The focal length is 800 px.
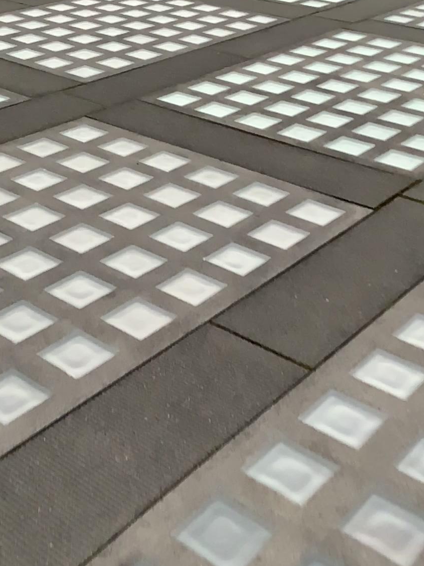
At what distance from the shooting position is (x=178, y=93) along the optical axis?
4.60m

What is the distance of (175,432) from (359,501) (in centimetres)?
50

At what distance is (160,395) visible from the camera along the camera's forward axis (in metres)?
2.24

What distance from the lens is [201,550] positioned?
178 centimetres

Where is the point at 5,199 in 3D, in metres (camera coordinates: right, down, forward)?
(-0.87, -0.35, 3.32)

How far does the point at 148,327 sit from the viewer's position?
2533 millimetres

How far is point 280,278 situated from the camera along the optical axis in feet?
9.30

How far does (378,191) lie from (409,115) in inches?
42.3

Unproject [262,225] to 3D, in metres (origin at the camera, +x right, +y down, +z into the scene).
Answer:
(0.20, -0.23, 3.22)

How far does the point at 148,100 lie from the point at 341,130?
1083 mm

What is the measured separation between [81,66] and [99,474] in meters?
3.57

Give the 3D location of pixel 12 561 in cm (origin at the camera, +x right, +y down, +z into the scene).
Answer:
(-43, 60, 169)

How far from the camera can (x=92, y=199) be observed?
3363 millimetres

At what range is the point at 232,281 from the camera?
2.79 metres

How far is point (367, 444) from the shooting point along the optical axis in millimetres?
2123

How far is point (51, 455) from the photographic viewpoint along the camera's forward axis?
1997mm
